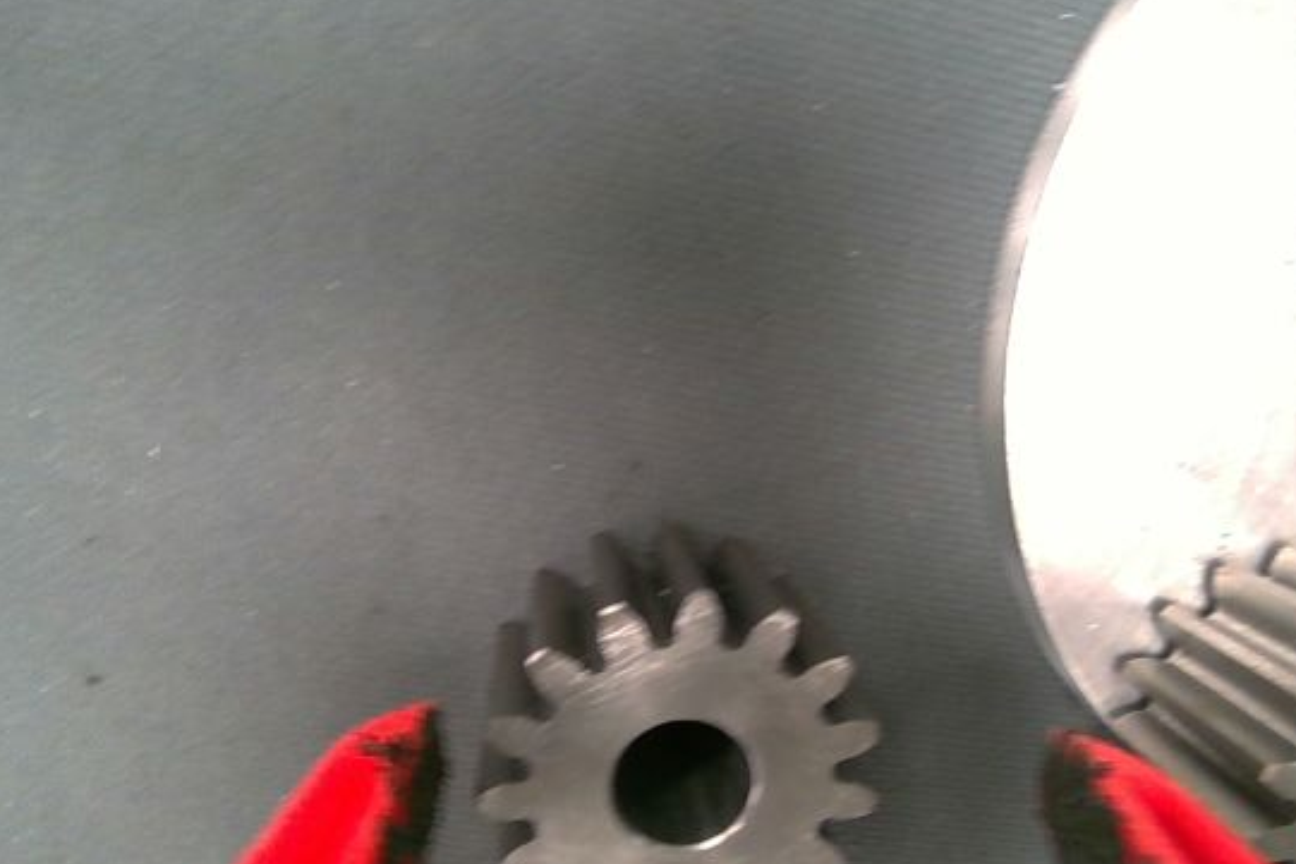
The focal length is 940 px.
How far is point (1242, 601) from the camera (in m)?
0.11
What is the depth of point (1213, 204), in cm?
10.6
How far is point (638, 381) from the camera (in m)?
0.11
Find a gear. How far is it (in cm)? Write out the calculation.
Pixel: (681, 759)
Edge pixels: (534, 700), (871, 808)
Size in pixels = √((871 − 534)² + (808 − 700)²) = 354 px
True size ≈ 3.8 cm
Depth = focal length × true size / size in pixels = 940 × 3.8 / 354 = 10.1 cm
